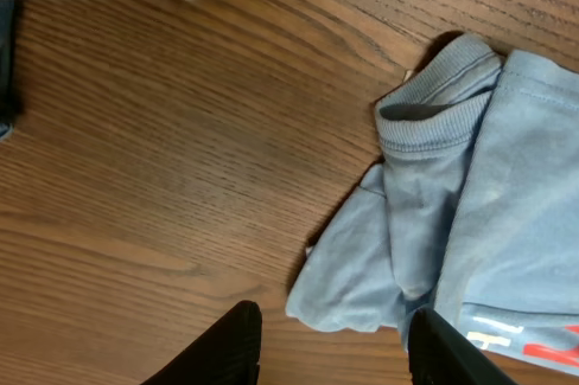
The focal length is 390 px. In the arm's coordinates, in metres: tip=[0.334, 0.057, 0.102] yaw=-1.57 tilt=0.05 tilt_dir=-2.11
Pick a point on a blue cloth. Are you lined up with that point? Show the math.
Blue cloth: at (572, 269)
Spot straight below the gripper: (327, 150)
Error right in the image ≈ 0.137 m
Error up in the image ≈ -0.066 m
Image right, in the arm's axes = (cos(yaw), sin(yaw)) = (cos(-1.57), sin(-1.57)) = (0.001, -1.000)
Image up, in the arm's axes = (-sin(yaw), cos(yaw)) = (1.000, 0.001)
Move = error right × image right + error up × image up = 0.137 × (0.001, -1.000) + (-0.066) × (1.000, 0.001) = (-0.066, -0.137) m
Goal = tip + move = (0.334, 0.057) + (-0.066, -0.137) = (0.268, -0.080) m
Length of the move = √((-0.066)² + (-0.137)²) = 0.152 m
Lined up (within 0.02 m)? 0.152 ≥ 0.02, so no
